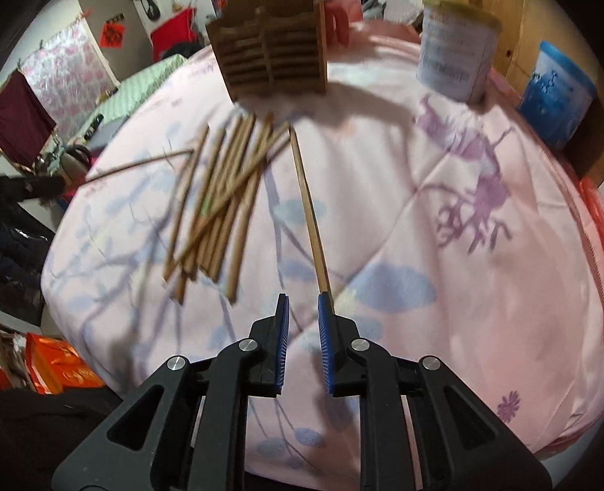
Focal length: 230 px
the surface at (262, 409) depth value: 0.12m
deeper object, the surface at (257, 333) vs the surface at (142, 290): the surface at (142, 290)
measured depth of the surface at (500, 243): 0.14m
distance between the surface at (142, 290) and the surface at (257, 333): 0.16m
depth at the surface at (475, 335): 0.12m
viewer distance to the surface at (363, 362): 0.07m
the surface at (478, 184) observed depth: 0.17m
